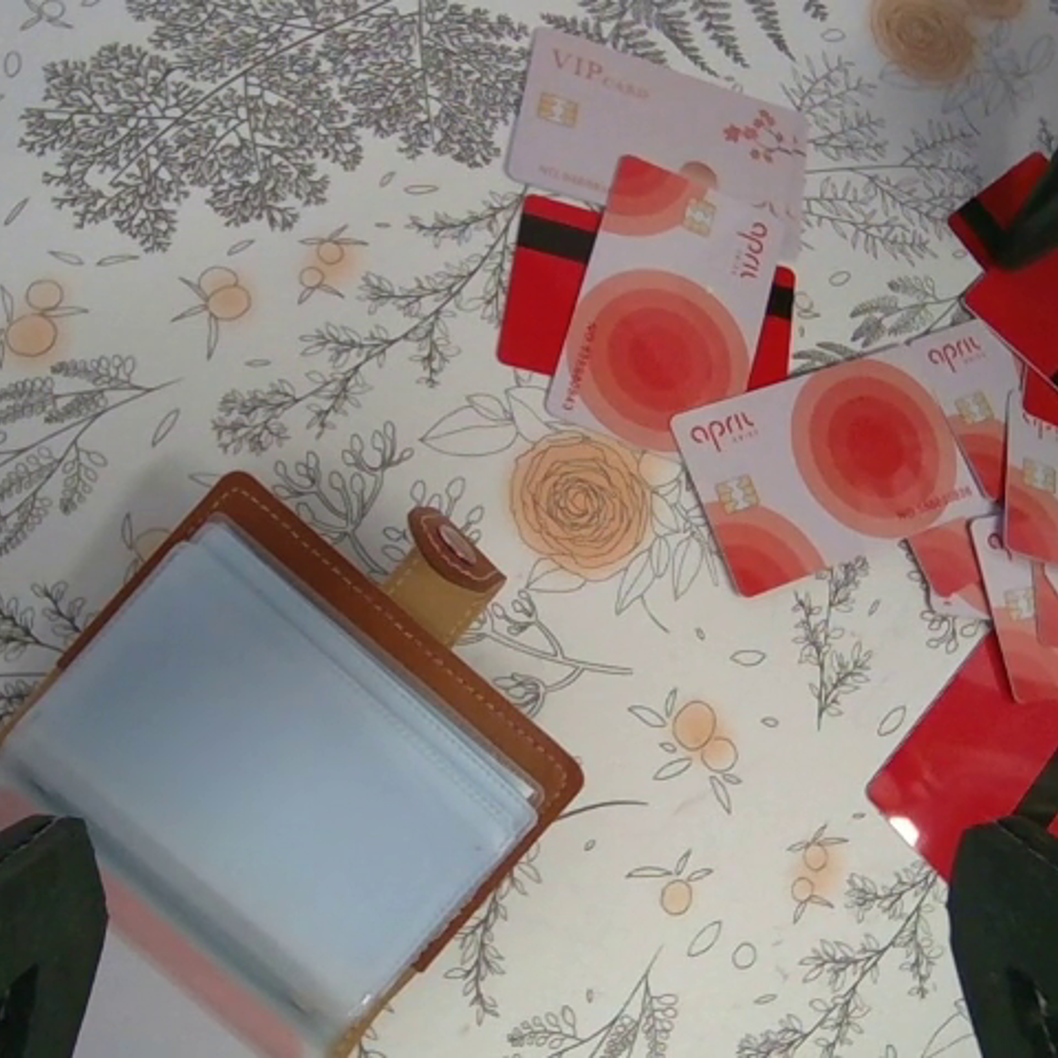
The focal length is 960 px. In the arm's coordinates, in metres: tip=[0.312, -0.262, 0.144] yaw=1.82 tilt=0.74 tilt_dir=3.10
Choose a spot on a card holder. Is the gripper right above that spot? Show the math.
Card holder: pixel (278, 772)
Going straight down, the gripper lands at: (395, 826)
Gap right in the picture ≈ -0.024 m
Gap up in the picture ≈ 0.011 m
Picture right, in the arm's axes = (cos(yaw), sin(yaw)) = (cos(1.82), sin(1.82)) = (-0.247, 0.969)
Picture up, in the arm's axes = (-sin(yaw), cos(yaw)) = (-0.969, -0.247)
Move = gap right * picture right + gap up * picture up = -0.024 * (-0.247, 0.969) + 0.011 * (-0.969, -0.247) = (-0.005, -0.026) m
Goal = tip + move = (0.312, -0.262) + (-0.005, -0.026) = (0.307, -0.288) m
Distance to move = sqrt((-0.005)^2 + (-0.026)^2) = 0.026 m
Lined up (within 0.02 m)? 0.026 >= 0.02, so no
